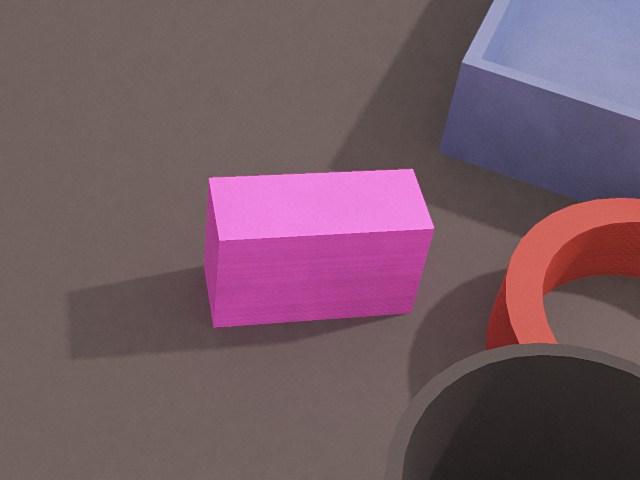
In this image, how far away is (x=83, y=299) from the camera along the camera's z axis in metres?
0.304

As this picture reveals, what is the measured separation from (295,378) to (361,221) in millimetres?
48

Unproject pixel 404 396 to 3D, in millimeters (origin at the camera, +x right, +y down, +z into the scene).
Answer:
(24, 44, 293)

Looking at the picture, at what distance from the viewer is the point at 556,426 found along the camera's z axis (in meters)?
0.217

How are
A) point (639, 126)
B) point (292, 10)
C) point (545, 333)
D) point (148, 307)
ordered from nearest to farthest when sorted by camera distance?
point (545, 333)
point (148, 307)
point (639, 126)
point (292, 10)

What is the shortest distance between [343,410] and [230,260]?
2.02 inches

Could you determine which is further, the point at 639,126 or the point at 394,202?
the point at 639,126

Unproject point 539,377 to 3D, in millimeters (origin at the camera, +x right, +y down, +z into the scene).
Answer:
(44, 27, 208)

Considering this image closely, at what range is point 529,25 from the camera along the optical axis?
425 mm

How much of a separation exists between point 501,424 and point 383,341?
9.2 centimetres

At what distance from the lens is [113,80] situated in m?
0.374

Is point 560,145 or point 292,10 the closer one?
point 560,145

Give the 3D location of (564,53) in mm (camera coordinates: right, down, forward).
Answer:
(96, -73, 414)

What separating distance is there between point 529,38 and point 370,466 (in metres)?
0.211

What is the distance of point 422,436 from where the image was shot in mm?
198

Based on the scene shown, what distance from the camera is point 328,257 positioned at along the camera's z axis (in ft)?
0.949

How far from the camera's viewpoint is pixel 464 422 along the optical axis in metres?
0.210

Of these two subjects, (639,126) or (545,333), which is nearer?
(545,333)

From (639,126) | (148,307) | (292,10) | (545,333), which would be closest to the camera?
(545,333)

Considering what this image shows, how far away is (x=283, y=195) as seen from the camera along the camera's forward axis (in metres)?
0.291

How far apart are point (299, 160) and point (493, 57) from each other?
8.6 cm

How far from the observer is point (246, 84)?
38.2 centimetres

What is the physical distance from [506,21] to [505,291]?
0.436ft
